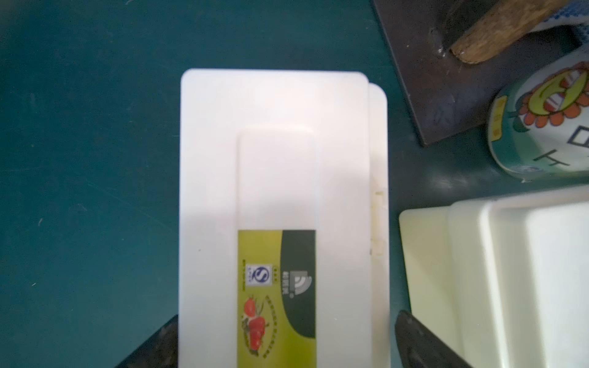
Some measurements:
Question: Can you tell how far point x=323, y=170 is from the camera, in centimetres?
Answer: 7.9 cm

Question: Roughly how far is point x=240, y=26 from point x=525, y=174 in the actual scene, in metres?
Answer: 0.256 m

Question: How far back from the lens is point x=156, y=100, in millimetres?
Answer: 165 mm

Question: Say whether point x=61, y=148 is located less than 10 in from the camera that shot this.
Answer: yes

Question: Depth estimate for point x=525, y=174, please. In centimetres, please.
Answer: 16.5 cm

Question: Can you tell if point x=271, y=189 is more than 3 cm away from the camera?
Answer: yes

